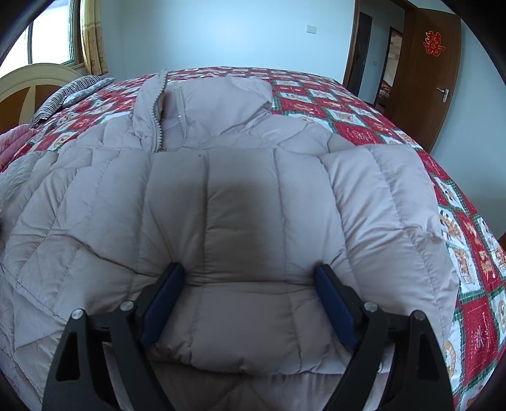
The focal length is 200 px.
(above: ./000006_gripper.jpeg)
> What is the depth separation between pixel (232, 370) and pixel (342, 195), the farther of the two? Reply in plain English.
Depth difference is 0.043 meters.
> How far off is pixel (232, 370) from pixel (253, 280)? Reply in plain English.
0.049 meters or so.
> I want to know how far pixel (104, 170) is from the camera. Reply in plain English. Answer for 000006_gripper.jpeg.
Estimated at 0.135 meters.
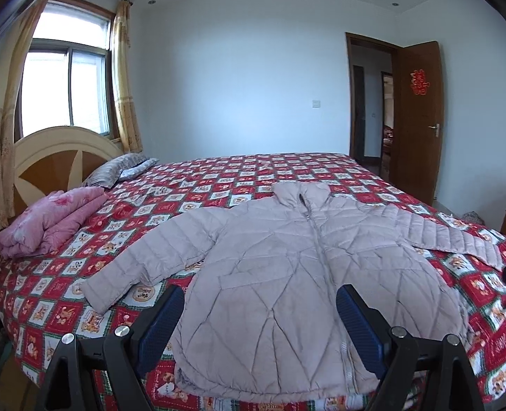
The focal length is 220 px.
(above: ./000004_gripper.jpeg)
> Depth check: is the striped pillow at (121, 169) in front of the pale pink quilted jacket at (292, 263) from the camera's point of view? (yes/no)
no
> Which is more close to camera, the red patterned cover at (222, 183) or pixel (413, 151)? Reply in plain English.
The red patterned cover at (222, 183), it seems.
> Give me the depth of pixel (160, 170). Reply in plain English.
Maybe 1.481 meters.
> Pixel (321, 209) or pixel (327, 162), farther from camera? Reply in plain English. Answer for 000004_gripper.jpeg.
Pixel (327, 162) lies farther out.
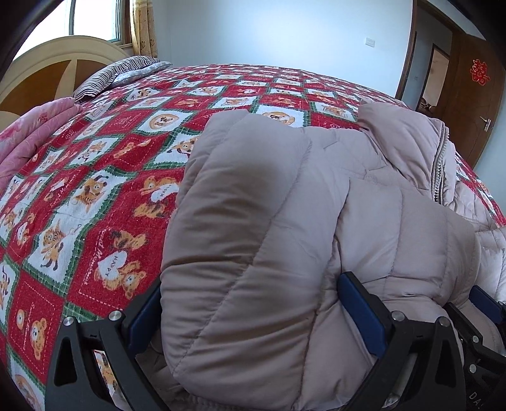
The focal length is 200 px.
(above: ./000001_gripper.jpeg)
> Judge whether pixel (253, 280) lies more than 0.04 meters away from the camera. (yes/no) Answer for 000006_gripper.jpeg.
yes
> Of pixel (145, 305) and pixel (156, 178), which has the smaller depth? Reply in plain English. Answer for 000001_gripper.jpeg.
It looks like pixel (145, 305) is nearer.
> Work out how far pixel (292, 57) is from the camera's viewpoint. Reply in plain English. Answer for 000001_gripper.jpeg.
About 1.381 meters.
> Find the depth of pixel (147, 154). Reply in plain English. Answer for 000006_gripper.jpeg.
Maybe 0.134 meters.
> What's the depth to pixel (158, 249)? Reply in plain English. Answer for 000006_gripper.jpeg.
It's 0.103 meters away.
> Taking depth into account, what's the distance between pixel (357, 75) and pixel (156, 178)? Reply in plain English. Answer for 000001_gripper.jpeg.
That's roughly 2.162 meters.
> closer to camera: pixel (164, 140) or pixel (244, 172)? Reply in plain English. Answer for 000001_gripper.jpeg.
Pixel (244, 172) is in front.
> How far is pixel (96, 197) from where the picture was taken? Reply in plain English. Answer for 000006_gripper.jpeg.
Maybe 0.117 meters.
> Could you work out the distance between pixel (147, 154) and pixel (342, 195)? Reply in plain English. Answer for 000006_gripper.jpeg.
Roughly 0.146 meters in a straight line.
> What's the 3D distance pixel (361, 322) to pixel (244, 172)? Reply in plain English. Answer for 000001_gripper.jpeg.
I'd say 0.088 meters.
